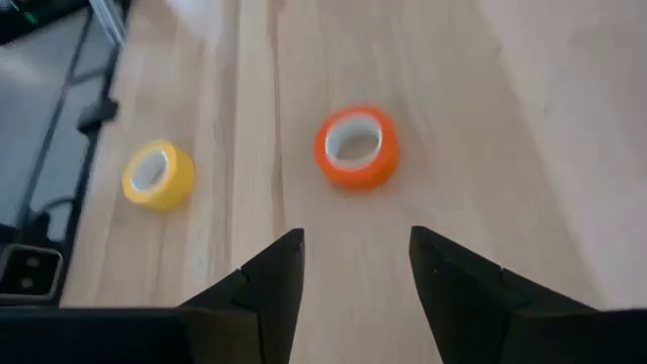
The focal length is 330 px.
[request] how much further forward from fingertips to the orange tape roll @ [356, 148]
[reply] 5.7 inches
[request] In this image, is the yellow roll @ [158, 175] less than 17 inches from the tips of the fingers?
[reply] Yep
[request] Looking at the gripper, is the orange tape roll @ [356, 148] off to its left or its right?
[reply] Right
